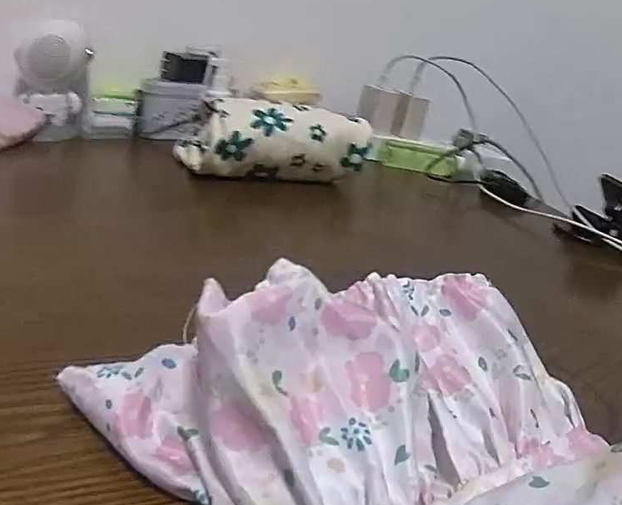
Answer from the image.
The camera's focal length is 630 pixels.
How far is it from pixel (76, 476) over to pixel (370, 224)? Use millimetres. Approx. 330 millimetres.
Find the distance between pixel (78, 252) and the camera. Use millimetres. Approx. 349 millimetres.
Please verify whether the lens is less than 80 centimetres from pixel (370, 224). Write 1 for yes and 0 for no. 1
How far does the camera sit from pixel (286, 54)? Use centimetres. Approx. 75.2 centimetres.
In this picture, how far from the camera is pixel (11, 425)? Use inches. Approx. 7.9 inches.
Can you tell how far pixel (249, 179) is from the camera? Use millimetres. Approx. 541 millimetres.
